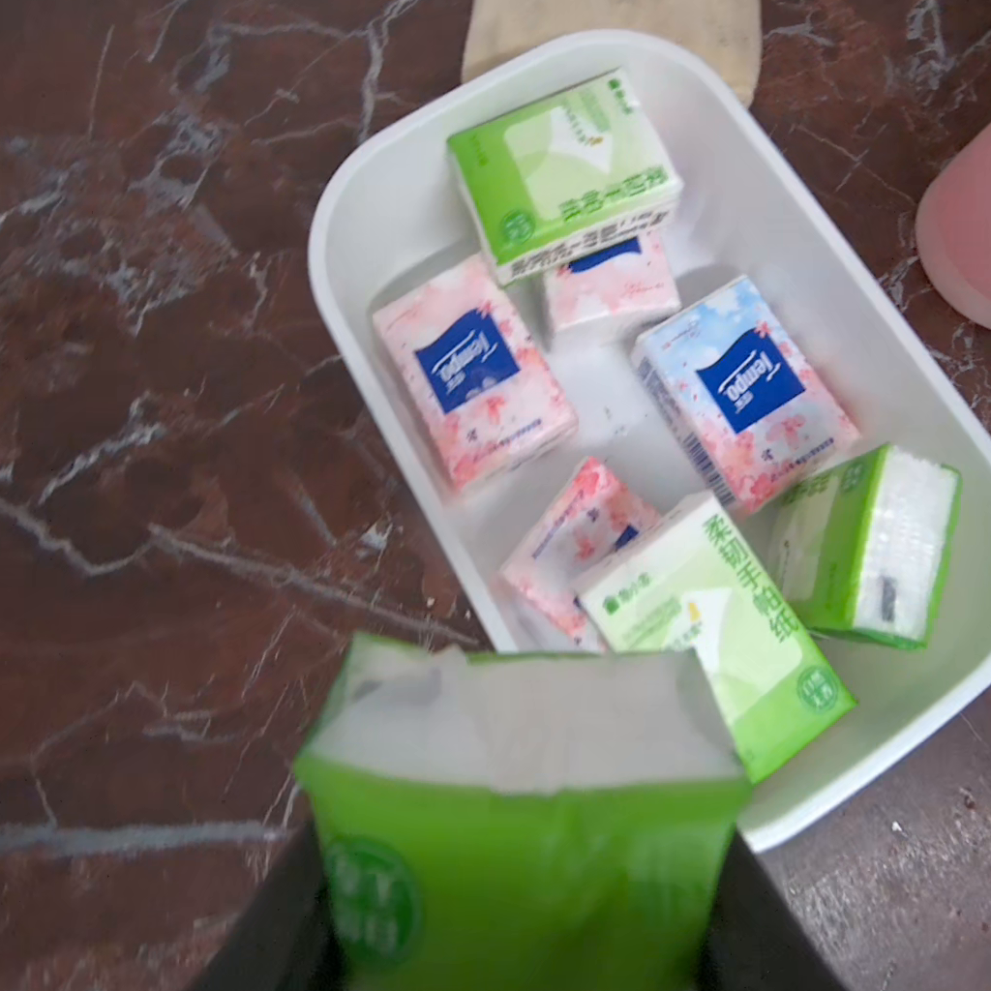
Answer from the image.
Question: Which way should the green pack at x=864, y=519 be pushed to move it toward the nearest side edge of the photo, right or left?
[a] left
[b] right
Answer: [b] right

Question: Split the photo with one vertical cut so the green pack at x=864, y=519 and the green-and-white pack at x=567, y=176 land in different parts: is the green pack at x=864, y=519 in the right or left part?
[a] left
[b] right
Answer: [b] right

